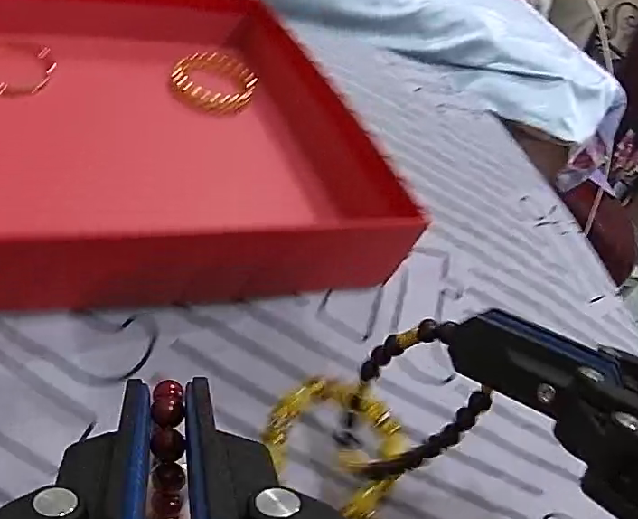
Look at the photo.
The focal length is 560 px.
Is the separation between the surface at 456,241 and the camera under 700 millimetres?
yes
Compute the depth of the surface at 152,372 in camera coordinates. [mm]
211 millimetres
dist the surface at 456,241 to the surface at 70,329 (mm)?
245 millimetres
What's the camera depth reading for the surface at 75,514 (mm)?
66 millimetres
